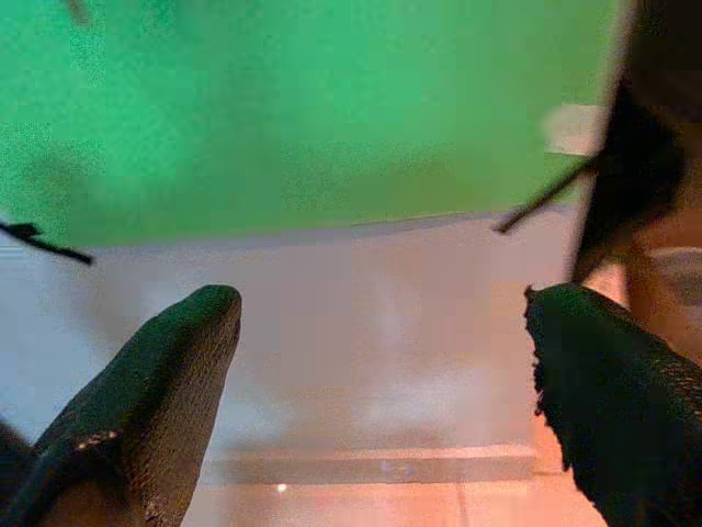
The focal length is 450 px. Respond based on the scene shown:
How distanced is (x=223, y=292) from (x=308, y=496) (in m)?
0.81

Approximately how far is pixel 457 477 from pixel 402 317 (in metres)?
0.40

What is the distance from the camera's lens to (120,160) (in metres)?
0.43

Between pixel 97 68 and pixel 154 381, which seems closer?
pixel 154 381

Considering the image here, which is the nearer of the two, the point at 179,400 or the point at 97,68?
the point at 179,400

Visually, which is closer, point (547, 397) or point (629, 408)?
point (629, 408)

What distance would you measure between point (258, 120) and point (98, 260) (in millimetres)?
264

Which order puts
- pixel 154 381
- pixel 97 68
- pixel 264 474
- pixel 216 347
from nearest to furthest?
1. pixel 154 381
2. pixel 216 347
3. pixel 97 68
4. pixel 264 474

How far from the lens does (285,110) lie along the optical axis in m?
0.39

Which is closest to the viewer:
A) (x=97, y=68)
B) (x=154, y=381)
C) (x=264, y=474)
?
(x=154, y=381)

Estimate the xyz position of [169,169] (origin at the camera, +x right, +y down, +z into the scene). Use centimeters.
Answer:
(-17.4, -8.7, 42.9)

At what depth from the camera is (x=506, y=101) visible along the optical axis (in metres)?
0.37

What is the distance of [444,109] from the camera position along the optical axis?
38.0 cm

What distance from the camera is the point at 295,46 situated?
14.06 inches

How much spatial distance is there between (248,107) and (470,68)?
0.19 m

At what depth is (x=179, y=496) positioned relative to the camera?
72mm

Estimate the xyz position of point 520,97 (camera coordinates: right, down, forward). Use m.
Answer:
(0.142, -0.135, 0.370)

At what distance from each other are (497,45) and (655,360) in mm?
341

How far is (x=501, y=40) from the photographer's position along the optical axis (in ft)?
1.13

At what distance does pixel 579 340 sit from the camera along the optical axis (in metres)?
0.08

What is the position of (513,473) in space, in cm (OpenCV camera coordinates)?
(27.9, 36.5, 75.7)

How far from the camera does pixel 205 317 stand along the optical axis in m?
0.08
